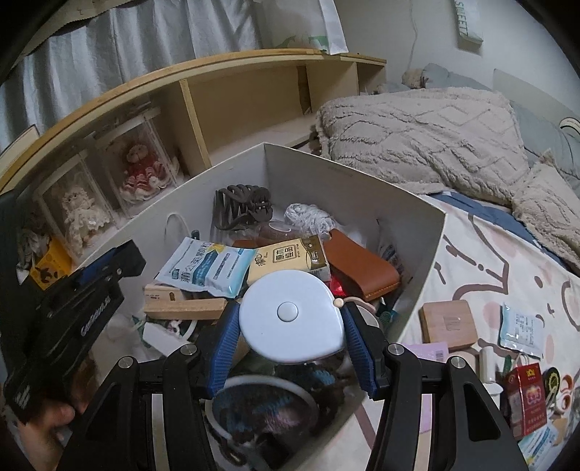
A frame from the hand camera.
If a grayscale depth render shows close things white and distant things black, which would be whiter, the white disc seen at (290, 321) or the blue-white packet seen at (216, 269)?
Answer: the white disc
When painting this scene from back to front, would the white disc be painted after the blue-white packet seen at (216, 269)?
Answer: yes
